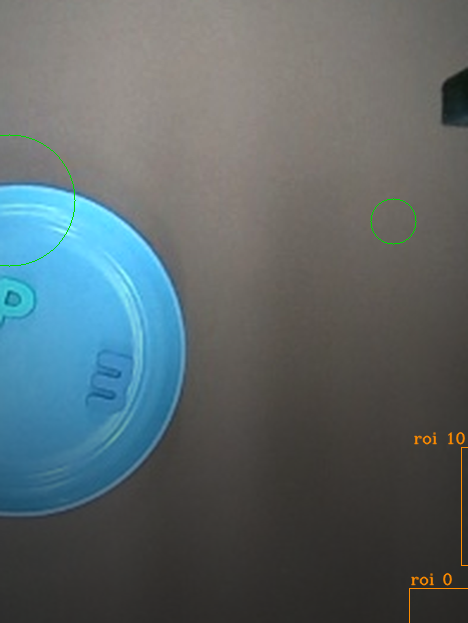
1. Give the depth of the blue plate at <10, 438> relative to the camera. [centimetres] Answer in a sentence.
The blue plate at <10, 438> has a depth from the camera of 54.8 centimetres.
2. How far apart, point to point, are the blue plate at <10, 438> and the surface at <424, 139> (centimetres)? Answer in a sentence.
A string stretched from the blue plate at <10, 438> to the surface at <424, 139> would measure 34.4 centimetres.
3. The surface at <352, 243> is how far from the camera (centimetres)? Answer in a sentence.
The camera's distance to the surface at <352, 243> comes out to 63.4 centimetres.
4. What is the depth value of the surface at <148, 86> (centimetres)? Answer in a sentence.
From the viewpoint of this photo, the surface at <148, 86> is 59.2 centimetres away.
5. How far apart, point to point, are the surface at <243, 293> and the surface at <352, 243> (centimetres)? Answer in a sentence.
The distance of the surface at <243, 293> from the surface at <352, 243> is about 8.4 centimetres.
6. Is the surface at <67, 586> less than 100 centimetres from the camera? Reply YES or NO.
YES.
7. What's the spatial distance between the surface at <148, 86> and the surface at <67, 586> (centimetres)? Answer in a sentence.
The distance separating the surface at <148, 86> and the surface at <67, 586> is roughly 32.1 centimetres.
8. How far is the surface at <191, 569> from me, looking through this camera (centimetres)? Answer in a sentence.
Relative to the camera, the surface at <191, 569> sits at a depth of 59.1 centimetres.
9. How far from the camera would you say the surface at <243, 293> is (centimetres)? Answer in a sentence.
The picture puts the surface at <243, 293> at a depth of 60.8 centimetres.
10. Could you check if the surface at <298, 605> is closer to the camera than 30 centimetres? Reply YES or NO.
NO.
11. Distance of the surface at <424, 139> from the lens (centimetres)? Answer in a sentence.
Relative to the camera, the surface at <424, 139> sits at a depth of 65.3 centimetres.
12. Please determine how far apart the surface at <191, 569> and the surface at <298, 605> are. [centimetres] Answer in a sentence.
Going straight from the surface at <191, 569> to the surface at <298, 605> covers 7.8 centimetres.
